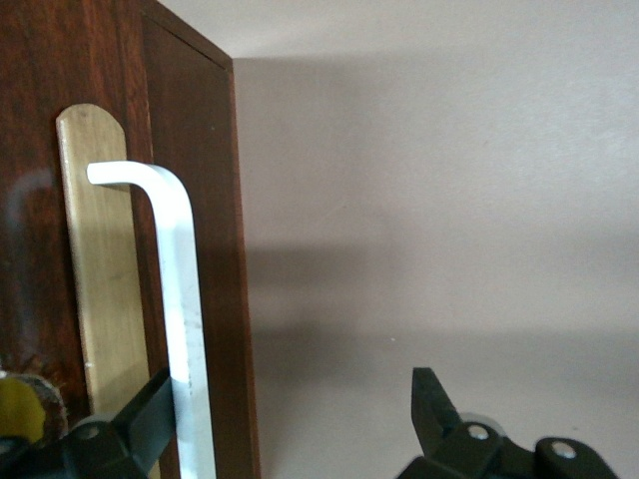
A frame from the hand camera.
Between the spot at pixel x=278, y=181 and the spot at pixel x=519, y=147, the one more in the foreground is the spot at pixel x=519, y=147.
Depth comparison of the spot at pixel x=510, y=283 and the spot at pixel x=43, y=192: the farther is the spot at pixel x=510, y=283.
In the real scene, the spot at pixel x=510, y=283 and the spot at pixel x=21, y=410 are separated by 0.250 meters, point to point.
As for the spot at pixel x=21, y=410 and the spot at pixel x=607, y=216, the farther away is the spot at pixel x=607, y=216.
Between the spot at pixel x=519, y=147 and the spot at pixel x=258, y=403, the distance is 0.262 meters.
